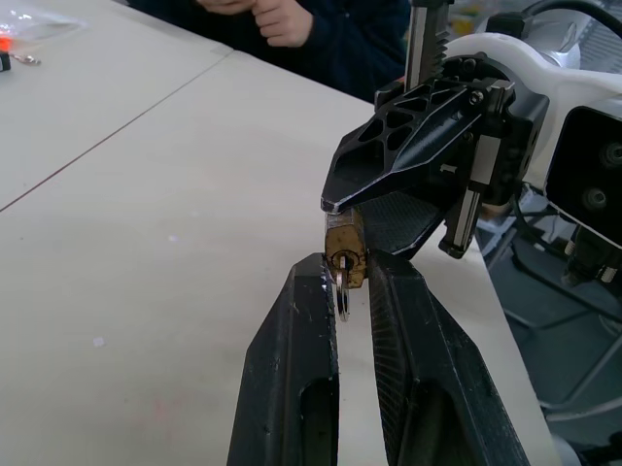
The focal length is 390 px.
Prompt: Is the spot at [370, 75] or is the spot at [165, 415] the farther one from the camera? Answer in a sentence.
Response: The farther one is the spot at [370, 75].

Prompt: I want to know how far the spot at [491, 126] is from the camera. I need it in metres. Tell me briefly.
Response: Approximately 0.125 m.

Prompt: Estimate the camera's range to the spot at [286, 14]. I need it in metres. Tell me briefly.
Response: Approximately 0.608 m.

